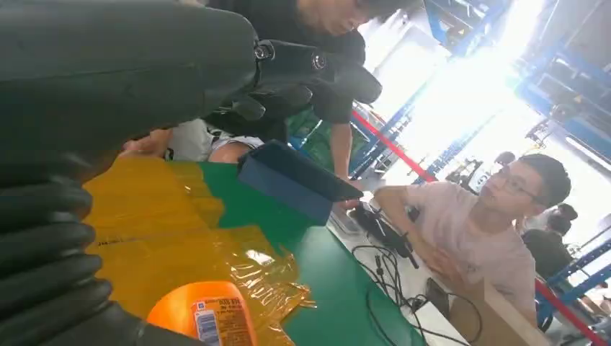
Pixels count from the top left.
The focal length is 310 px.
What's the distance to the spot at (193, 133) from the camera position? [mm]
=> 886 mm
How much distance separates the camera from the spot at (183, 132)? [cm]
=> 86.8 cm
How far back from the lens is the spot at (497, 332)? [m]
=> 0.661 m
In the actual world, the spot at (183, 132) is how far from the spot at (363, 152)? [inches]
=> 64.4 in
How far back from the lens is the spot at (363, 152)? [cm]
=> 231.6 cm
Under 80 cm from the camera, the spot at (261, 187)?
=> yes
